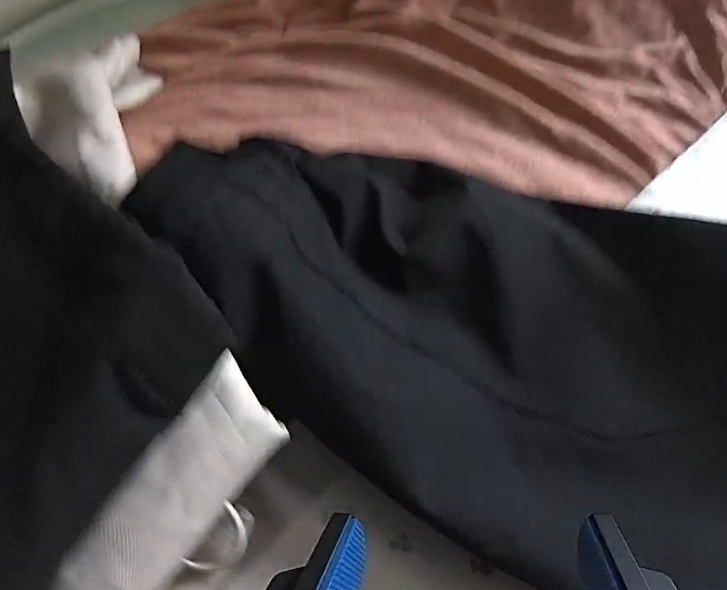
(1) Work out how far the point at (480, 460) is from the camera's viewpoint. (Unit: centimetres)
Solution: approximately 14.0 cm
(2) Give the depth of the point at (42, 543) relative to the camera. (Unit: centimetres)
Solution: approximately 8.2 cm
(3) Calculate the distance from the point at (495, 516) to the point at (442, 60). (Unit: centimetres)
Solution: approximately 28.2 cm
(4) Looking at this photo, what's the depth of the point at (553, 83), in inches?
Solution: approximately 11.9 in
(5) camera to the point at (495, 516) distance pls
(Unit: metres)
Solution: approximately 0.128 m
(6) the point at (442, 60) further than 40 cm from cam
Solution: no
